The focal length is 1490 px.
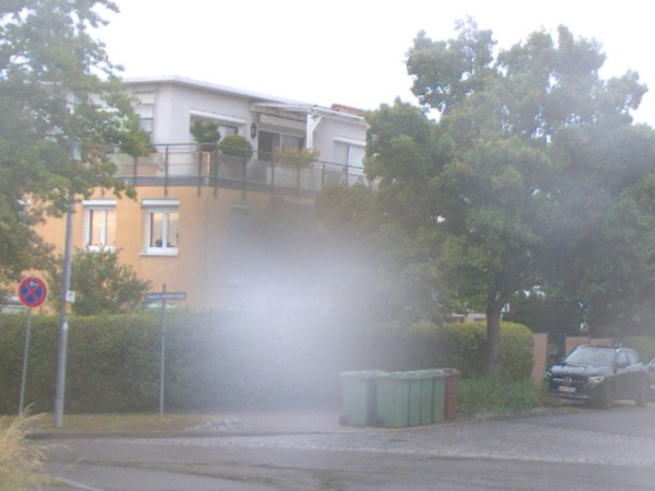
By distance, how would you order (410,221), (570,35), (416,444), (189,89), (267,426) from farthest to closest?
(189,89), (570,35), (410,221), (267,426), (416,444)

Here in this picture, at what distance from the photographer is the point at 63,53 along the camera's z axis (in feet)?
62.9

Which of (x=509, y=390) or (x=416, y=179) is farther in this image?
(x=509, y=390)

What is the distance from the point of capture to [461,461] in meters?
23.2

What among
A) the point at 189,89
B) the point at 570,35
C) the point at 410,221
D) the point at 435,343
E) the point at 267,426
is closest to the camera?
the point at 267,426

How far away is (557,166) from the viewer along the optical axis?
111 ft

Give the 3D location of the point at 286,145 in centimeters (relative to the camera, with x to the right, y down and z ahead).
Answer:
(-128, -311, 4889)

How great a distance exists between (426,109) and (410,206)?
17.0 feet

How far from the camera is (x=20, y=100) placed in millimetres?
18978

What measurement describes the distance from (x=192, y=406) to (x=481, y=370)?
921 centimetres

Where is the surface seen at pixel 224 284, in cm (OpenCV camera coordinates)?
(-282, 104, 4152)

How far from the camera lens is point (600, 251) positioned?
3498cm

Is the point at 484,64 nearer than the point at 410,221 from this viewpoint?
No

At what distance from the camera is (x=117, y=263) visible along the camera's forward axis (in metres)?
43.1

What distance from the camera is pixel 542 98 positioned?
113ft

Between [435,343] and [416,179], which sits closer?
[416,179]

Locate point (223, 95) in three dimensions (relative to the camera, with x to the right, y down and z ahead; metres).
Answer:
(-3.09, -4.28, 45.37)

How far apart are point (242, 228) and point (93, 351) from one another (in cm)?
824

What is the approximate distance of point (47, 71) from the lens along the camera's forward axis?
19.1 meters

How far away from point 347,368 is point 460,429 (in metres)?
5.13

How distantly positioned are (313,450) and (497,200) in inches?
336

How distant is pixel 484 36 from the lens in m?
37.5

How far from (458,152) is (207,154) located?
9.28m
